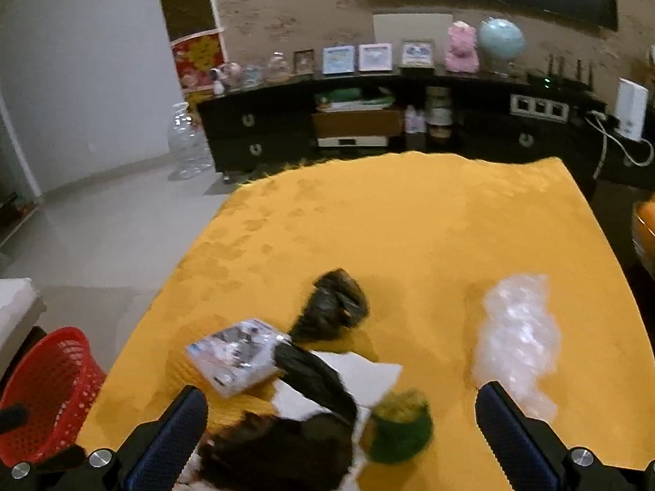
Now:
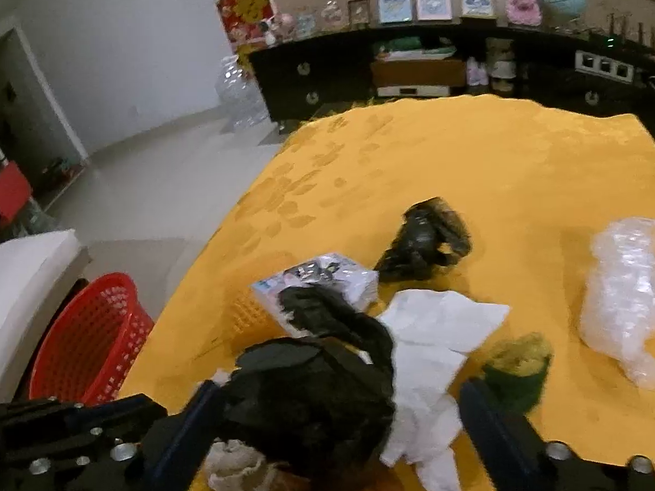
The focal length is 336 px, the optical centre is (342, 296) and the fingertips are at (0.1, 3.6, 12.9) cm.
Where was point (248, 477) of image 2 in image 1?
out of view
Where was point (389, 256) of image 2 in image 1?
[300, 320]
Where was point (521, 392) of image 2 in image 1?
[401, 436]
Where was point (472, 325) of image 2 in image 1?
[368, 382]
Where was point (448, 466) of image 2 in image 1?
out of view
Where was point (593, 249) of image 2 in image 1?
[485, 305]
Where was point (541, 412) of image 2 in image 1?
[435, 449]
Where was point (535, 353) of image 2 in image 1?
[410, 404]
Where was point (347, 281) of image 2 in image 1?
[263, 345]
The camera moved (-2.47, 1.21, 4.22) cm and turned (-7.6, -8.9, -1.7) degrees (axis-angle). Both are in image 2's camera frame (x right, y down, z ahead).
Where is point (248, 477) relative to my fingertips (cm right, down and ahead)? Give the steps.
In image 1: out of view, so can't triangulate
Depth ≈ 15.6 cm
Right of the camera ≈ -5.0 cm
Down from the camera ≈ 9.7 cm
Offset = (right, down, depth) - fingertips = (-5.0, 9.7, 15.6) - (0.1, 3.6, 12.9) = (-5.1, 6.1, 2.7) cm
Between the fingers? no
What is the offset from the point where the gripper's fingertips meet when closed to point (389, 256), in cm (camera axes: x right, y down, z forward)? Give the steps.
In image 1: (300, 320)
Lens distortion: small
Without the rotation = (300, 320) rotated by (7.6, 8.9, 1.7) degrees = (352, 275)
Shift in x = 352 - 389 = -37 px
Pixels from centre = 352 - 342 = 10 px
Depth = (focal length · move right - pixels from centre · move ahead) / shift = (336 · (-2.47) - 10 · 4.22) / (-37) = (-829.92 - 42.2) / (-37) = -872.12 / (-37) = 23.6 cm
Right of the camera = (x - centre x) · depth / focal length = (389 - 342) · 23.6 / 336 = 3.3 cm
Down from the camera = (y - centre y) · depth / focal length = (256 - 296) · 23.6 / 336 = -2.8 cm
Offset = (right, down, depth) - fingertips = (3.3, -2.8, 23.6) - (0.1, 3.6, 12.9) = (3.2, -6.4, 10.7) cm
Between the fingers? no
